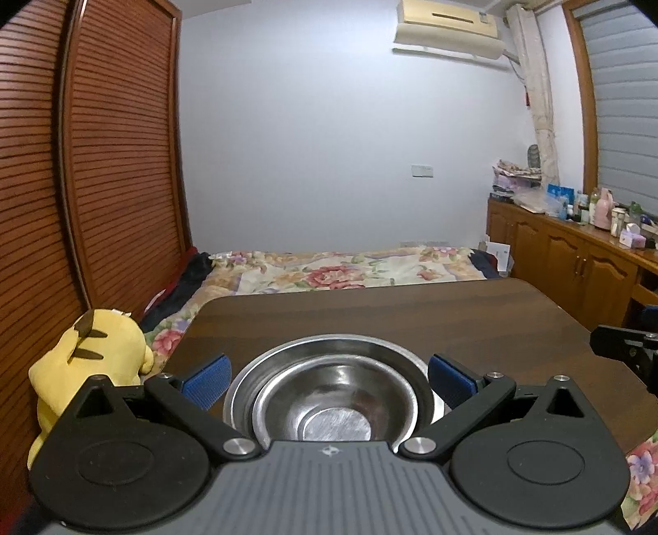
What distance separates the wider steel plate located at (242, 383) from the camera? Use a full sentence.
The wider steel plate located at (242, 383) appears at a camera distance of 0.242 metres.
Depth estimate for the point at (496, 512), please. Use a full sentence.
From the lens, the point at (496, 512) is about 0.037 metres away.
What depth would a depth sensor at the camera report for the point at (348, 142)? Use a full sentence.
Measured from the camera, the point at (348, 142) is 2.006 metres away.
closer one? the counter located at (411, 317) / the steel bowl located at (329, 405)
Use a full sentence.
Of the counter located at (411, 317) and the steel bowl located at (329, 405), the one in front from the camera's view is the steel bowl.
